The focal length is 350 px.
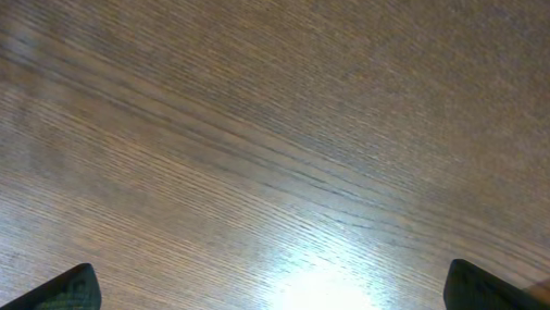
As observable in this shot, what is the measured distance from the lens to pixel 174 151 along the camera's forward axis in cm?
19.4

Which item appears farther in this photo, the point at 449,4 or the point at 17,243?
the point at 17,243

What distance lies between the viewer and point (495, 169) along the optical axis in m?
0.216

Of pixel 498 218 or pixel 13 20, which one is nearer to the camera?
pixel 13 20

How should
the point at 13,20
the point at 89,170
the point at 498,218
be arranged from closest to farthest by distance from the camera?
the point at 13,20
the point at 89,170
the point at 498,218

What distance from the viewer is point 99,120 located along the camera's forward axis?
18.4 cm

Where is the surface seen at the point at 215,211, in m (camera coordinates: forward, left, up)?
(0.209, 0.035, -0.033)

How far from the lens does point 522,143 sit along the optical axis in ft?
0.696

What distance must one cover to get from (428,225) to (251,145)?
0.416 feet

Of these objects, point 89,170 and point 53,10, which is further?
point 89,170

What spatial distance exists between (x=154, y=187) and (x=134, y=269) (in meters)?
0.058

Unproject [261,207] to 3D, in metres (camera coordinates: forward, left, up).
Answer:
(0.211, 0.008, -0.031)

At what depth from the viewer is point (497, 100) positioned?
201mm

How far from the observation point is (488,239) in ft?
0.772

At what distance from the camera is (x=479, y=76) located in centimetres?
19.5

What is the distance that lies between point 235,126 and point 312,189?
59mm

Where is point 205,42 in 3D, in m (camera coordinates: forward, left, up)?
(0.176, 0.034, 0.056)

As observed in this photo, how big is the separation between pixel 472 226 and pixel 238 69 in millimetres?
181

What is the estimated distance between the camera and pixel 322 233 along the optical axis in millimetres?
221

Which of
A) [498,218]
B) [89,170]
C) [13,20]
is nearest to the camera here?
[13,20]

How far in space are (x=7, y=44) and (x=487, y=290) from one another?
21.4cm

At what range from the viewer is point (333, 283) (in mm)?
236

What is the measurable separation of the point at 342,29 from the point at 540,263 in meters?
0.219
